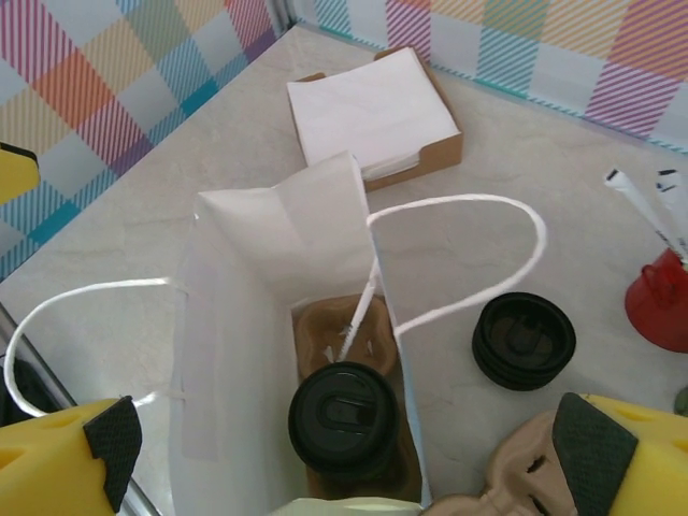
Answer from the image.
Along the viewing direction, how far away is the brown carrier at <332, 324>? Round it.
19 inches.
Tell me the distance from the camera to the black-lidded cup at <342, 414>. Round it.
13 inches.
Which is the more distant of the surface at <201, 199> and the surface at <425, 223>?
The surface at <425, 223>.
